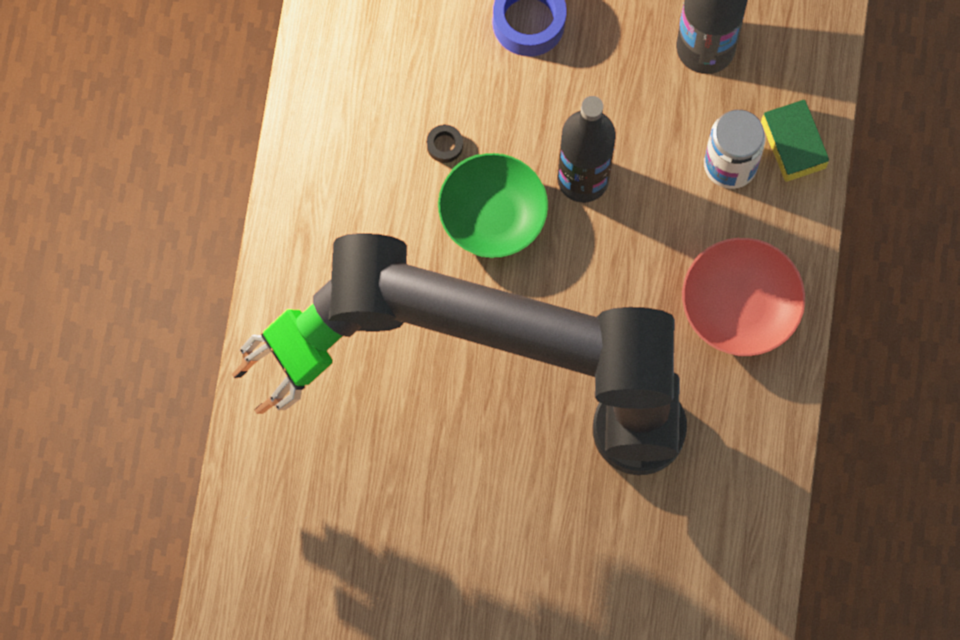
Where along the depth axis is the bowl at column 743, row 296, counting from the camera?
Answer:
427 cm.
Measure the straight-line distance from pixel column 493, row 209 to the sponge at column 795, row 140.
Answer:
45 cm.
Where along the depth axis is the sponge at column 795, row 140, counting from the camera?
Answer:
430 cm.
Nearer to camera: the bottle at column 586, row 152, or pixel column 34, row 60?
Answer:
The bottle at column 586, row 152.
